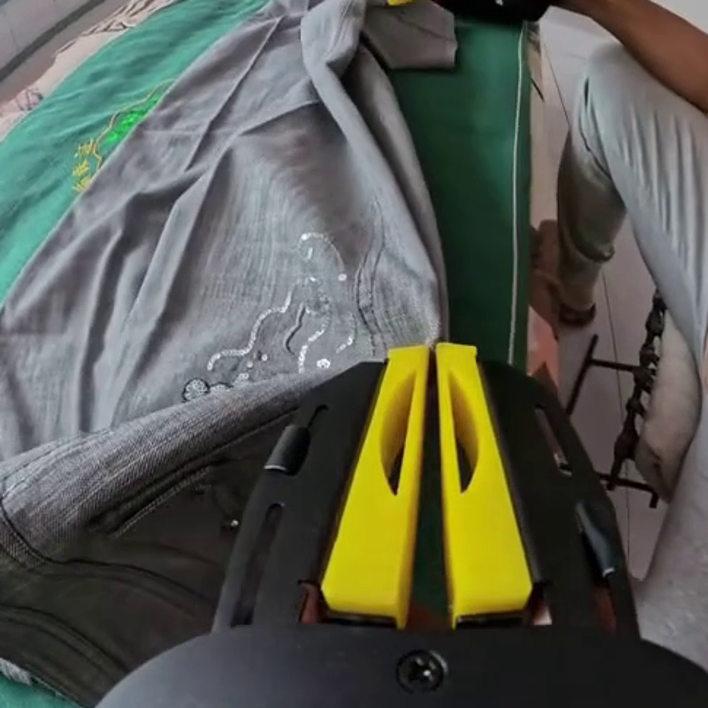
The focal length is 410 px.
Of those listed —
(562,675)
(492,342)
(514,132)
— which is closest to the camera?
(562,675)

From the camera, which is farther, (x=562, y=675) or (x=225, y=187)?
(x=225, y=187)

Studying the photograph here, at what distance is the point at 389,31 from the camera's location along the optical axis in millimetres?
553

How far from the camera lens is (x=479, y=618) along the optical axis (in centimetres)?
5.8

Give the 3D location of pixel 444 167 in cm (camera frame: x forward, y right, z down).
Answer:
(45.8, 10.3, -22.7)

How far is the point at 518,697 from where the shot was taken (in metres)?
0.04

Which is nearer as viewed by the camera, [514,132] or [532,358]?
[532,358]

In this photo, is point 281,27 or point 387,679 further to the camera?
point 281,27

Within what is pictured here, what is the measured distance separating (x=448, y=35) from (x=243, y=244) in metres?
0.55

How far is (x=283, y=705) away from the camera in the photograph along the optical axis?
0.04 meters

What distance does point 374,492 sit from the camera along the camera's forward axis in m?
0.08

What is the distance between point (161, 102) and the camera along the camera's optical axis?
0.54 meters

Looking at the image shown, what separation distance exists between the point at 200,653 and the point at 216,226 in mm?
393

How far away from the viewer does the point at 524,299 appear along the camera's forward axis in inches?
14.60

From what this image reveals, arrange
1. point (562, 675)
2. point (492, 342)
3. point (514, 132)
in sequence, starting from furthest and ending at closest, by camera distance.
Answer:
point (514, 132) > point (492, 342) > point (562, 675)

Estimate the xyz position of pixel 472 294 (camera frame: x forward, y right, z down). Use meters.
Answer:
(0.375, 0.111, -0.058)

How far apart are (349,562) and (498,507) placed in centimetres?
3.0

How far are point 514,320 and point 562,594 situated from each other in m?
0.33

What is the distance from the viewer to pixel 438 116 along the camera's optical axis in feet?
1.67

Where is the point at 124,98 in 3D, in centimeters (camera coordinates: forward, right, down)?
(58.0, -41.5, -42.9)

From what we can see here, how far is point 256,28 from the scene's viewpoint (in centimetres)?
62.4

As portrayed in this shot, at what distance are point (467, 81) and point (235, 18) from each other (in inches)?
21.98

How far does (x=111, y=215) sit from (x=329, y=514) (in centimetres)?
46.4
